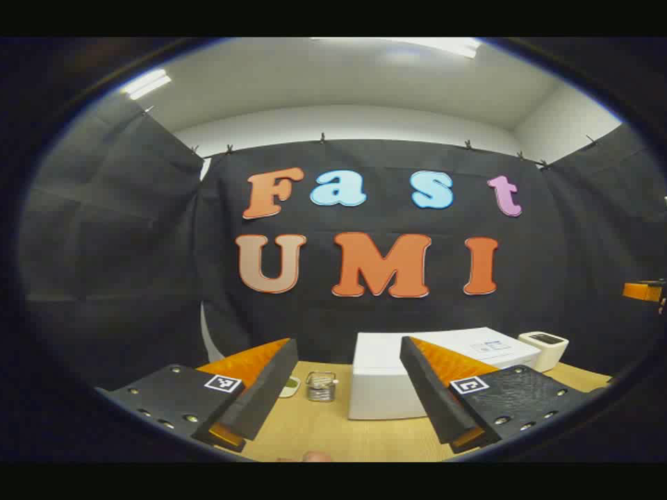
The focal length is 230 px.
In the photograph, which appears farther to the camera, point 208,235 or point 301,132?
point 301,132

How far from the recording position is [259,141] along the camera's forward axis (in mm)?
1244

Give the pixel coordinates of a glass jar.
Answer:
(320, 386)

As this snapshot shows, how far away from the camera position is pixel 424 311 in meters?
0.758

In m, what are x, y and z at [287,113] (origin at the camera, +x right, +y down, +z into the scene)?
(-0.333, -1.104, 1.283)

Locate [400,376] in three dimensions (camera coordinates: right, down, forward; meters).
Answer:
(0.118, 0.255, 0.324)

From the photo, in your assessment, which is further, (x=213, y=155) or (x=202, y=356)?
(x=213, y=155)

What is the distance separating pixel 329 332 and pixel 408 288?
0.356 m

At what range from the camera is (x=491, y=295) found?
28.17 inches

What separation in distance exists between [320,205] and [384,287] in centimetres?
47.8

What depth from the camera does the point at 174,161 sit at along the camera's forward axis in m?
0.895

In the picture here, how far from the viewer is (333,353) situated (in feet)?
2.580

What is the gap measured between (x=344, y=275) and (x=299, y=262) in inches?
7.80

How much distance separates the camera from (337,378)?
681 millimetres

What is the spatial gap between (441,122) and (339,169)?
95.4cm

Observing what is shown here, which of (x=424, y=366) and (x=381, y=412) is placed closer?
(x=424, y=366)

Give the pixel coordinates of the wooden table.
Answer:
(342,434)

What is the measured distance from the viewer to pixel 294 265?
89.1 cm

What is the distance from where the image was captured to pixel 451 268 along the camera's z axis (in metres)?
0.778
